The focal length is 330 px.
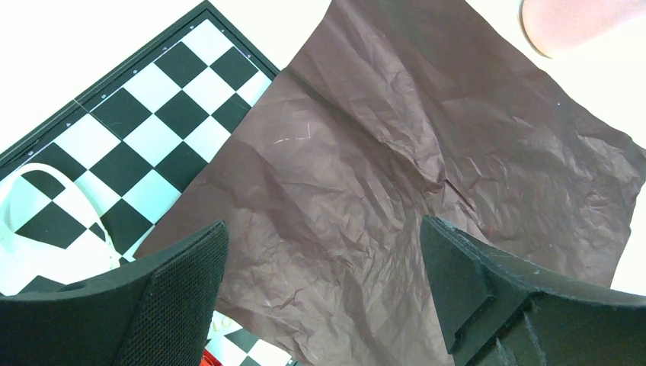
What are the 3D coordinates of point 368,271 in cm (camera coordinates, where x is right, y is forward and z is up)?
(4.2, 34.9, -9.4)

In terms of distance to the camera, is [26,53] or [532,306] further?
[26,53]

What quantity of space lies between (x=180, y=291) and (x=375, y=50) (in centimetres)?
37.4

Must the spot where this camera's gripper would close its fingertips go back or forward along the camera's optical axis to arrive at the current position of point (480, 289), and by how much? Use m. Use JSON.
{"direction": "back", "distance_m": 0.056}

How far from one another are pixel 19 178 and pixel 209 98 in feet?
0.543

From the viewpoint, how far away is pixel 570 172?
49.4cm

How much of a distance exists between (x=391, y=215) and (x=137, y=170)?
0.835ft

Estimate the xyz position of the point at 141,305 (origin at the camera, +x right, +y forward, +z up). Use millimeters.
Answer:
(-44, 76, -29)

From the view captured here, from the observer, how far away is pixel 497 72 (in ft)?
1.556

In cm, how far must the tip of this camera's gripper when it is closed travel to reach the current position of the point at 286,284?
18.4

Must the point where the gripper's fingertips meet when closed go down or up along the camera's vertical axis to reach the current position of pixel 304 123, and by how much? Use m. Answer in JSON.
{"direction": "up", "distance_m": 0.081}

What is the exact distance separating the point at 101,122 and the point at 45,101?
4.8cm

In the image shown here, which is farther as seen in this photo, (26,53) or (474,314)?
(26,53)

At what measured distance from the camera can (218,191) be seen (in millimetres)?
306

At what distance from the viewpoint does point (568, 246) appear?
47.5cm

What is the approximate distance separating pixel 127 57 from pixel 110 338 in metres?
0.316

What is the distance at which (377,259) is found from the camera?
355 mm

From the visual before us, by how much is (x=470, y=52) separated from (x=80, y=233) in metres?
0.503

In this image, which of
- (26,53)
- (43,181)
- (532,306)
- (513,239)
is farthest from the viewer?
(513,239)

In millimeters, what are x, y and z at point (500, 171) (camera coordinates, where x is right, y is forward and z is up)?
(236, 450, 16)

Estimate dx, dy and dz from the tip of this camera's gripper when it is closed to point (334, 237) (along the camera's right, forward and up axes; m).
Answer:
(0.007, 0.188, -0.036)

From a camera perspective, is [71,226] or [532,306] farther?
[71,226]

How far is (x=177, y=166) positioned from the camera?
0.303m

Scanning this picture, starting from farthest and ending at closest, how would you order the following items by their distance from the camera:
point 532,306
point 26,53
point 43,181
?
point 26,53 → point 43,181 → point 532,306

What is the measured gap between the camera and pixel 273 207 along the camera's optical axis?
0.320 m

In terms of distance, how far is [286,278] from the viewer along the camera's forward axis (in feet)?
1.026

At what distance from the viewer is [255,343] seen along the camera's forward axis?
0.306 m
